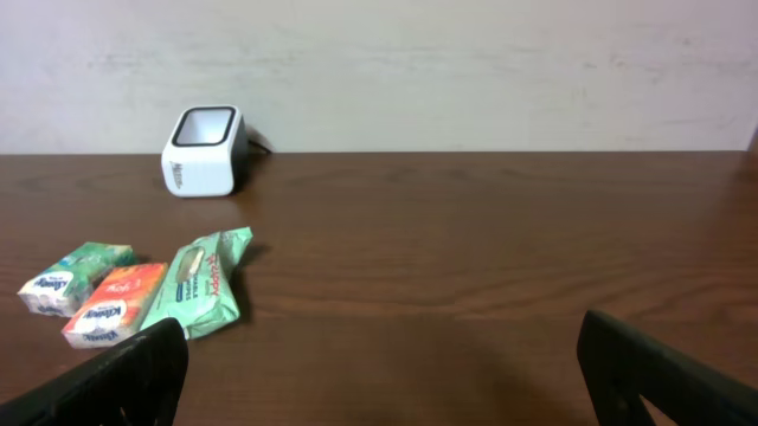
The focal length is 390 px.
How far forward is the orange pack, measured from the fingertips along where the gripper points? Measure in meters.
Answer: 0.148 m
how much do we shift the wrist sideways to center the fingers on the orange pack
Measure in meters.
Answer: left: 0.198 m
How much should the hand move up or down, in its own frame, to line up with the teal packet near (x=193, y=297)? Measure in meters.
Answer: down: 0.110 m
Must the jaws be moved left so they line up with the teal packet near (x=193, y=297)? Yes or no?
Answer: yes
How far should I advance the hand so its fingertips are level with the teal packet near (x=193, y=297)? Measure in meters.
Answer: 0.165 m
